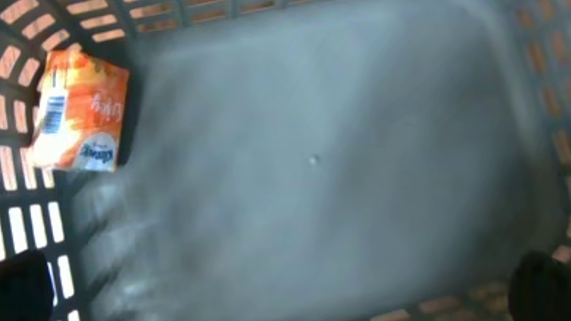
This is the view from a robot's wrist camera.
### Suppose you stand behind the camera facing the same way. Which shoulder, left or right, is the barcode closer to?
left

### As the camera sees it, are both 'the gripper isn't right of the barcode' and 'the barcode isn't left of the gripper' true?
no

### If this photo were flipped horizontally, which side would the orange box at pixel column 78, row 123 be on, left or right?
right

